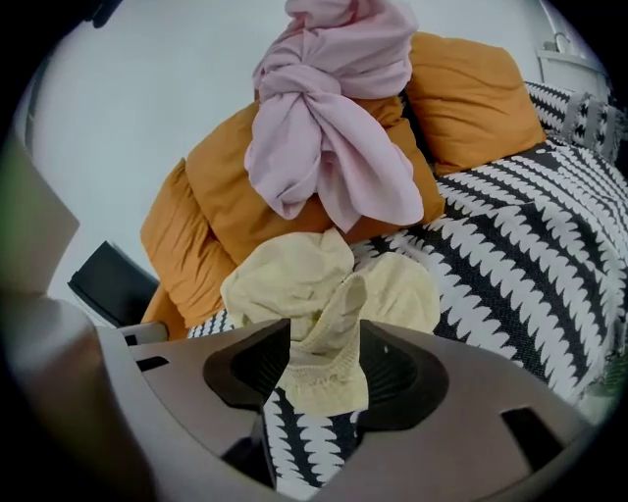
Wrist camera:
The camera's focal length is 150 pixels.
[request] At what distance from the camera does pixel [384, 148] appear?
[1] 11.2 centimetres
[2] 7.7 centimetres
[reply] 1
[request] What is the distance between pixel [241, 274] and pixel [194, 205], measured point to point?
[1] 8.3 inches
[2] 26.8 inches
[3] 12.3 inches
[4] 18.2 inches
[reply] 3
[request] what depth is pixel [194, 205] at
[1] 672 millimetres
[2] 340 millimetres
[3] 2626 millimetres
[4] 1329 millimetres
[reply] 2
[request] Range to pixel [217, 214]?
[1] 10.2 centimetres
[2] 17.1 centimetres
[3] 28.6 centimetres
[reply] 3
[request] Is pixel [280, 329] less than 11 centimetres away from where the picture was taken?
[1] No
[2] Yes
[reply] 2
